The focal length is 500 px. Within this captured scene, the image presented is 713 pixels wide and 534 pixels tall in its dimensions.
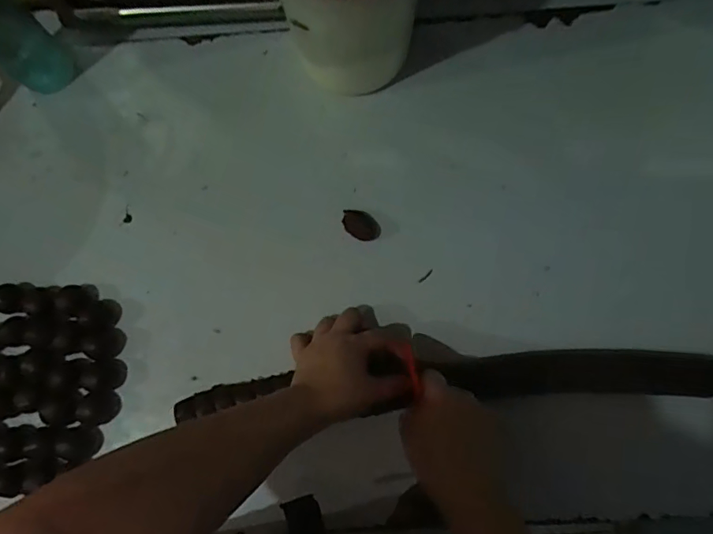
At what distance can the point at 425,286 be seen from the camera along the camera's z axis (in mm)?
586

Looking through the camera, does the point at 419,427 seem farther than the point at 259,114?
No

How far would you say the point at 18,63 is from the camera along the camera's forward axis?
65.2 cm

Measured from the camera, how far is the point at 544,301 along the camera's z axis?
57.4 cm

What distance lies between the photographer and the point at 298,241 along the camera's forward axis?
23.84 inches

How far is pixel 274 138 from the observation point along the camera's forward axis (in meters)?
0.63

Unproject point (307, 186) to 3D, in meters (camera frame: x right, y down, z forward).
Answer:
(-0.059, -0.099, 0.614)

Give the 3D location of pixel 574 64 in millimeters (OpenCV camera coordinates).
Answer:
(243, -226, 561)

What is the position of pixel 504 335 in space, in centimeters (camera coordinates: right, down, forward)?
(16.8, 7.9, 57.4)

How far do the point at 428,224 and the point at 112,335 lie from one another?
0.39 meters

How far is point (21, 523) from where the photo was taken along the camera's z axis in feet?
0.91

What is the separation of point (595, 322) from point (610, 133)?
20.9 cm

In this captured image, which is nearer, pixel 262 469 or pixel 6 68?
pixel 262 469

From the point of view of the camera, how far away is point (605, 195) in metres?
0.56

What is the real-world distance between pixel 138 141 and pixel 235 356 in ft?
1.00

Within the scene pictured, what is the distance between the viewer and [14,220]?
2.011 feet

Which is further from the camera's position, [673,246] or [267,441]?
[673,246]

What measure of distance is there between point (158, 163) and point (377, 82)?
0.29m

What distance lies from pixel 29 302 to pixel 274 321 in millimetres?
286

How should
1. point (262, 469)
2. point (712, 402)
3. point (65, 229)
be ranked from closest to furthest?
1. point (262, 469)
2. point (712, 402)
3. point (65, 229)

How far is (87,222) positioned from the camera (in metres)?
0.62

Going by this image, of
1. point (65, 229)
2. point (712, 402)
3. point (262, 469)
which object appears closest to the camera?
point (262, 469)

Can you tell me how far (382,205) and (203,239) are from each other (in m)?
0.22
